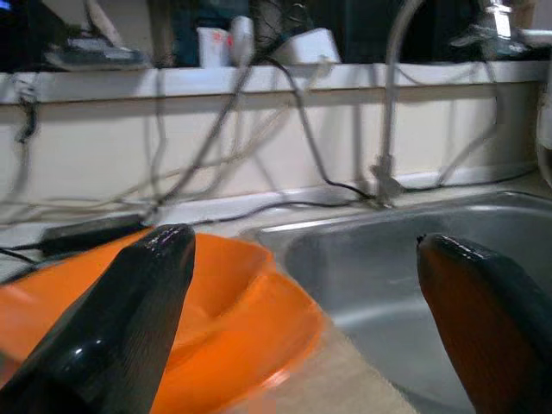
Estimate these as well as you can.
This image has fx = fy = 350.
camera depth of the spot at (378, 81): 56.5 centimetres
the spot at (46, 280) vs the spot at (369, 312) farther: the spot at (369, 312)
Euclidean distance the spot at (82, 126) to the spot at (46, 280): 27.7 centimetres
